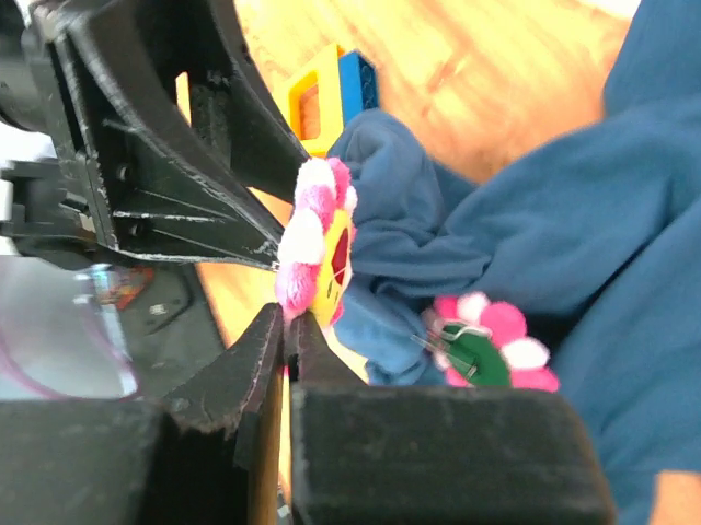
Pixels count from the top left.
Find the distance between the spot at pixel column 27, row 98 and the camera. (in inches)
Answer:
The depth is 6.8 in.
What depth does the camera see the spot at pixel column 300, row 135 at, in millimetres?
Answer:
Depth: 425 mm.
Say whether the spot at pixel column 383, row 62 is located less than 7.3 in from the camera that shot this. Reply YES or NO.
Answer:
NO
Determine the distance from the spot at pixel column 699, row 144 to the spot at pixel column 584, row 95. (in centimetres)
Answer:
The distance is about 9.5 cm.
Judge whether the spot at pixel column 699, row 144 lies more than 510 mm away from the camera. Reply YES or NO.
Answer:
NO
